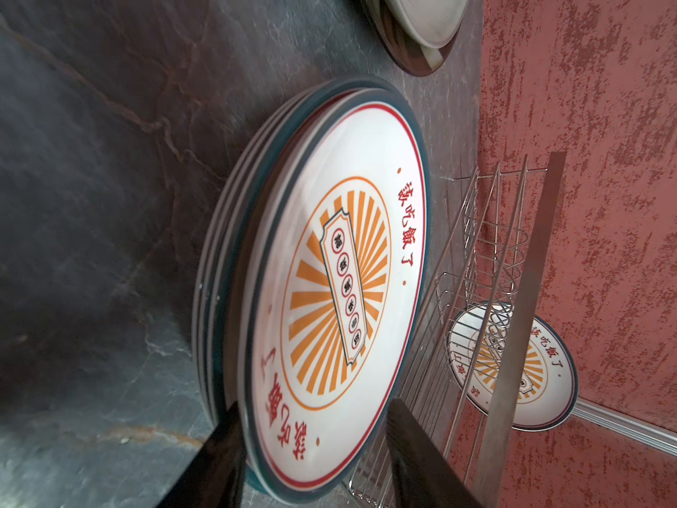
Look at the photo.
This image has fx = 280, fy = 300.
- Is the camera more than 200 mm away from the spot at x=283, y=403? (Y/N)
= N
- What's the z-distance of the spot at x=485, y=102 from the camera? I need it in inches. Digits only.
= 18.7
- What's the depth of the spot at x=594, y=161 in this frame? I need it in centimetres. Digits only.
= 44.9
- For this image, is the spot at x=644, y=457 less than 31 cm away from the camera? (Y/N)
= N
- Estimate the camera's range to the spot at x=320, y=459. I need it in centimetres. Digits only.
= 14.0
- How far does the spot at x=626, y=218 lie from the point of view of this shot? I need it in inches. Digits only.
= 18.6
